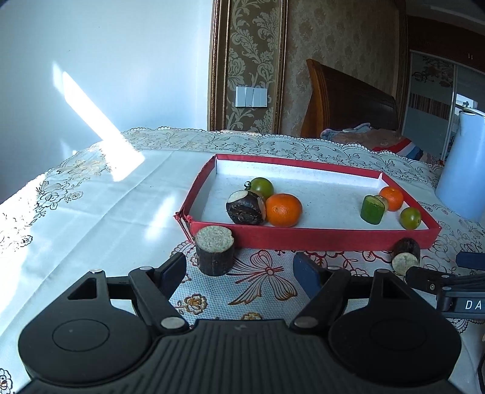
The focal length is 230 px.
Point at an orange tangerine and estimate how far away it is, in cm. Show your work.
Pixel: (284, 210)
Edges: (266, 210), (302, 210)
Size in pixels = 302 - 266 = 36 px
Actual size ≈ 4.1 cm
Depth = focal length * actual size / size in pixels = 230 * 4.1 / 36 = 26.2 cm
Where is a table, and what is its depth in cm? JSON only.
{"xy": [91, 206], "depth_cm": 26.8}
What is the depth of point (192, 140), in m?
0.567
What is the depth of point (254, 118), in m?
0.981
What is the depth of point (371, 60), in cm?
149.5
